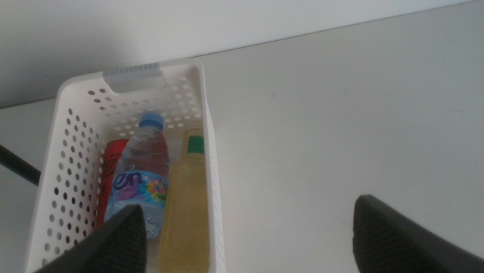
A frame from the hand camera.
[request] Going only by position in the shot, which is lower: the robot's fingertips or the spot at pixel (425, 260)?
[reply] the spot at pixel (425, 260)
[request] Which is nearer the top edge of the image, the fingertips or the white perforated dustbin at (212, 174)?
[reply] the white perforated dustbin at (212, 174)
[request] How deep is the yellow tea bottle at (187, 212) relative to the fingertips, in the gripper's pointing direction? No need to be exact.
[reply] 0.23 m
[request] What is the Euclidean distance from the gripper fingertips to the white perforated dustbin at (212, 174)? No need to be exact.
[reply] 0.24 m
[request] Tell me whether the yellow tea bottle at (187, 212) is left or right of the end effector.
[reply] left
